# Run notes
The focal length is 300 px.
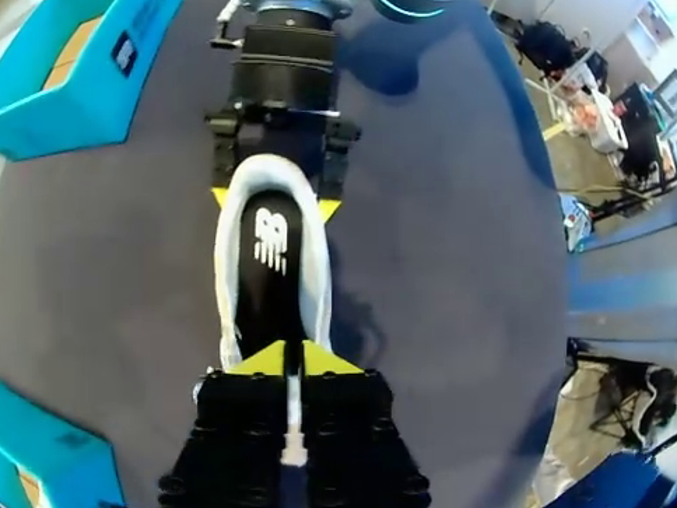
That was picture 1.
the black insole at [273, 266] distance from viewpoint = 264 millimeters
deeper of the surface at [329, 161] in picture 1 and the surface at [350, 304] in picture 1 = the surface at [350, 304] in picture 1
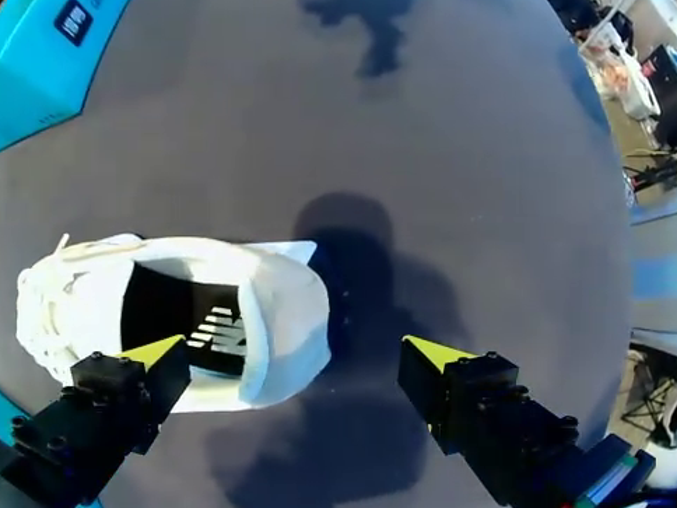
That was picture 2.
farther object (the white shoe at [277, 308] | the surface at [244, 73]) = the surface at [244, 73]
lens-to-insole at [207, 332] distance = 166 millimeters
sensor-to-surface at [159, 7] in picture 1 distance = 283 millimeters
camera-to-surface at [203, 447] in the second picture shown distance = 197 millimeters
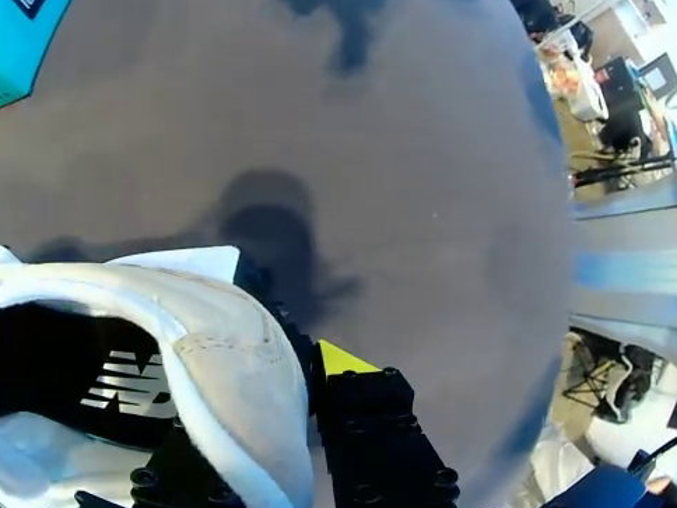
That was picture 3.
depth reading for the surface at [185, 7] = 181 millimeters
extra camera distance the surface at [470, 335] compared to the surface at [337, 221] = 35 millimeters
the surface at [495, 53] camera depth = 268 millimeters
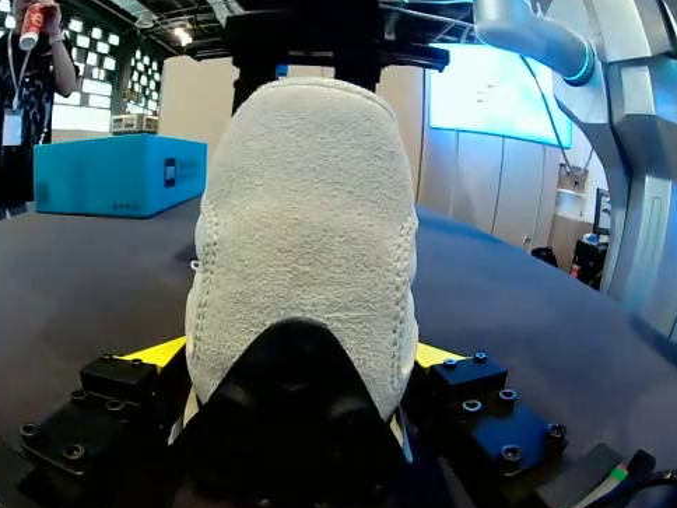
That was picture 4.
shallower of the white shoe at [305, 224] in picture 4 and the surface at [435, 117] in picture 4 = the white shoe at [305, 224] in picture 4
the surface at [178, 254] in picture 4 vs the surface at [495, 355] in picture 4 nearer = the surface at [495, 355] in picture 4
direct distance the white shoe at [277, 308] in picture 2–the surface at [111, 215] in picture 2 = 216 millimeters
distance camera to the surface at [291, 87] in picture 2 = 218 millimeters
